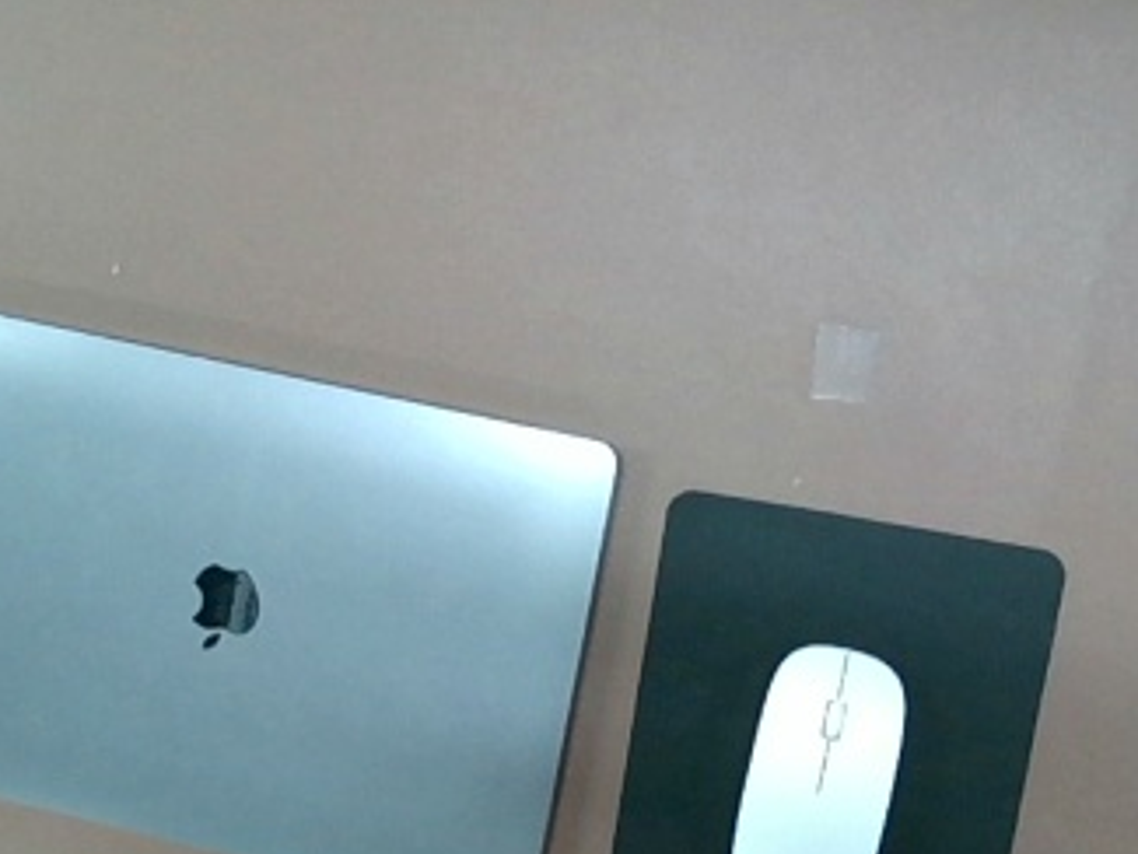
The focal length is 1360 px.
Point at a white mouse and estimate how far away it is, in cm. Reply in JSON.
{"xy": [831, 726], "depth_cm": 55.8}
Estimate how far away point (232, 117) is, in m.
0.566
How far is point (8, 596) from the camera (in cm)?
59.2
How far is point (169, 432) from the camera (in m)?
0.574
